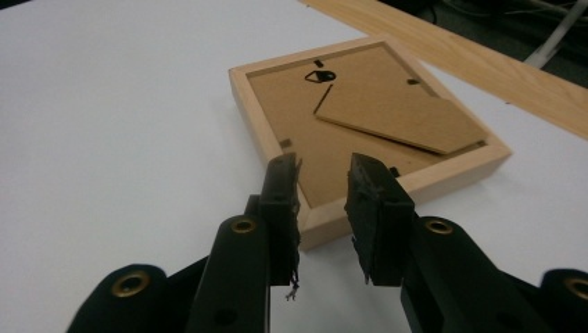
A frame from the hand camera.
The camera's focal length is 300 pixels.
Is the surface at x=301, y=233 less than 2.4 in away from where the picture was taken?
nope

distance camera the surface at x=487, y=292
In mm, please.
52

